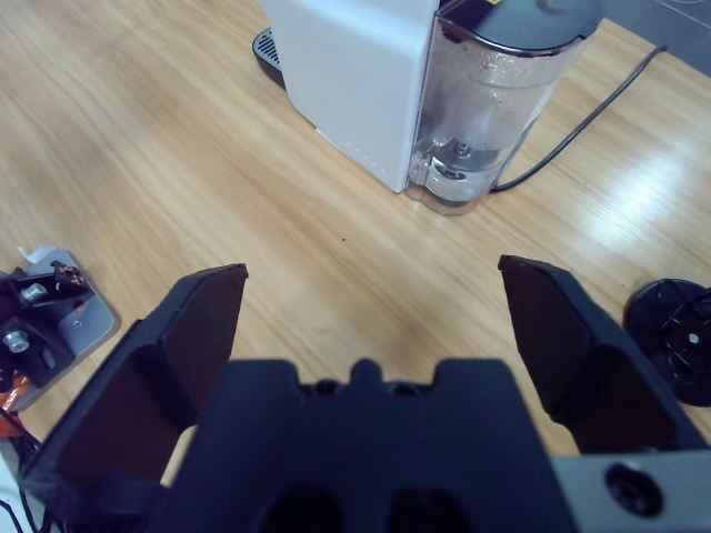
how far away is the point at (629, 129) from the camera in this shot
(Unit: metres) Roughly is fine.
0.37
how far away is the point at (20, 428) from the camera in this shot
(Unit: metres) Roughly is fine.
0.25
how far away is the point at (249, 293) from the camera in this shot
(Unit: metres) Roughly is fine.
0.30
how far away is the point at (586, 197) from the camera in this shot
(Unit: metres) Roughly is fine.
0.34
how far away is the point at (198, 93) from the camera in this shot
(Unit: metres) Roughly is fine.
0.39
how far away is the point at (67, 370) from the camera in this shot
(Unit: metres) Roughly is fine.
0.27
